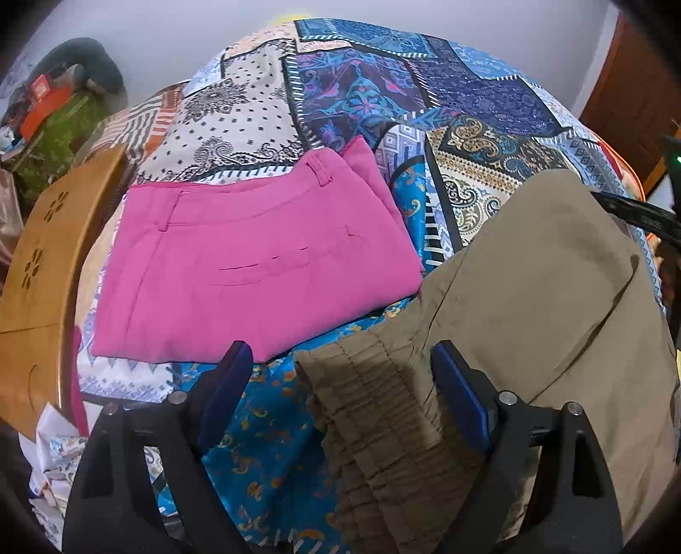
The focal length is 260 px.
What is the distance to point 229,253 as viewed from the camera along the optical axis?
180 millimetres

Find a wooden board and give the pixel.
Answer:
(38, 273)

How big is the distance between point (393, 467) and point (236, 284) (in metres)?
0.14

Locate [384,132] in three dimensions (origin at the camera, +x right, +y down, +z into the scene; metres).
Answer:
(0.035, -0.114, 0.186)

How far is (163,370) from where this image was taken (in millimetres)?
143

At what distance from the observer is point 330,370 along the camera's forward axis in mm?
111

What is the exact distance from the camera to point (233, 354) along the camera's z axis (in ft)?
0.30

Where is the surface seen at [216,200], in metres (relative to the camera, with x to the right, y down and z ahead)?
(-0.113, -0.067, 0.210)

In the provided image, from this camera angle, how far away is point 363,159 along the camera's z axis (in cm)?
19.3

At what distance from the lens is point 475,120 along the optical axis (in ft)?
0.55

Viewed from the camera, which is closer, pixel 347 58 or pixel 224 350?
pixel 224 350

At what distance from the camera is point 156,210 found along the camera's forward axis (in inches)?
7.67

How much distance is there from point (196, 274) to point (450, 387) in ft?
0.57

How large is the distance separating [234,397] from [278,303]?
80 millimetres

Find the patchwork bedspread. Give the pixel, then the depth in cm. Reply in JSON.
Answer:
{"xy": [383, 98], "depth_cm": 27.4}

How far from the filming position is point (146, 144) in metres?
0.40

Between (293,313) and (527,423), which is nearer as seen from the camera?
(527,423)

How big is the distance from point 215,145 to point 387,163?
0.644 ft
